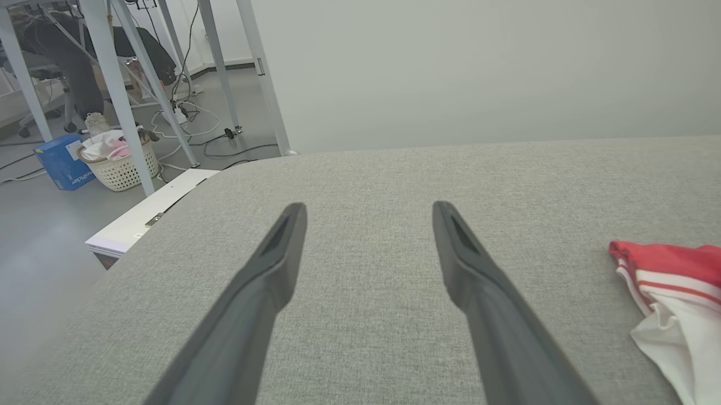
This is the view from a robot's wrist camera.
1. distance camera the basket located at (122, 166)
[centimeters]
120.8 centimetres or so.
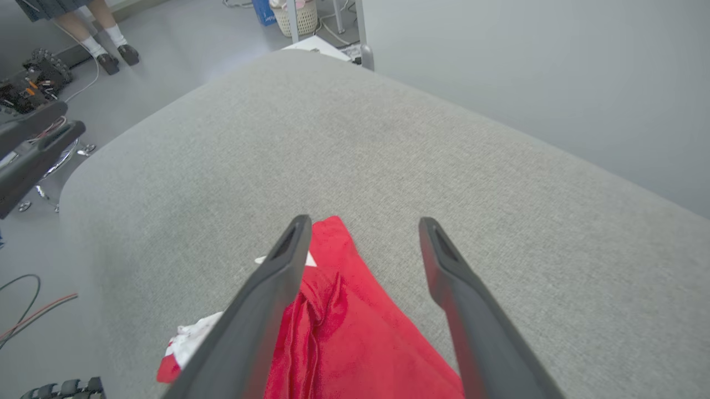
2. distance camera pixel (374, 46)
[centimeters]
72.5 centimetres or so.
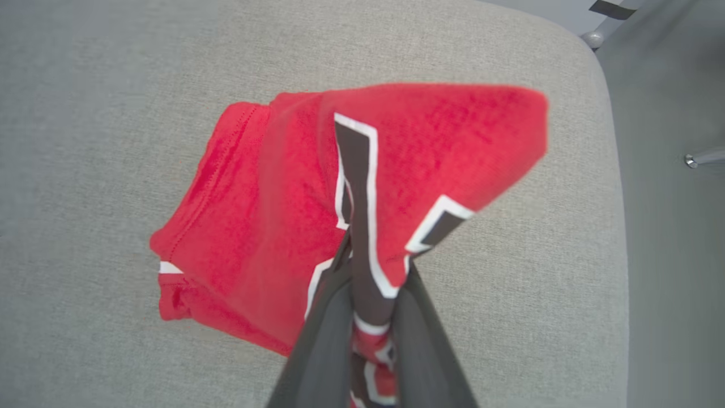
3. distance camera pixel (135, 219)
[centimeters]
21.4 centimetres or so.
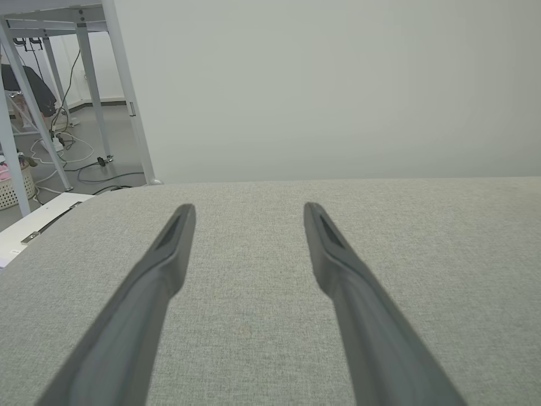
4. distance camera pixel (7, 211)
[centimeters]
110.5 centimetres or so.
